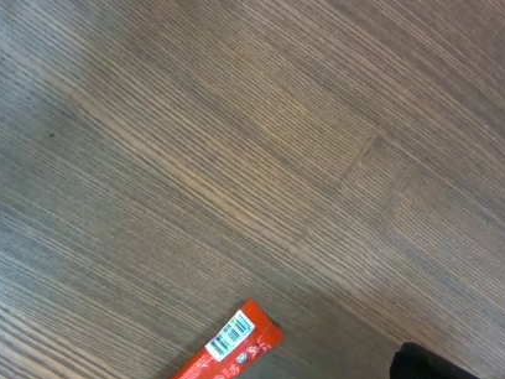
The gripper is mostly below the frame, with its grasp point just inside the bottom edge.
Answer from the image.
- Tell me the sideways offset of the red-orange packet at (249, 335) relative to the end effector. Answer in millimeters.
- 35 mm right.
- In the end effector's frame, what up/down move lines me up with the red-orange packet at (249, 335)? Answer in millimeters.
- 105 mm down.
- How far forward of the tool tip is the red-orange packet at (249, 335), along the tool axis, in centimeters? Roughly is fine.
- ~13 cm.
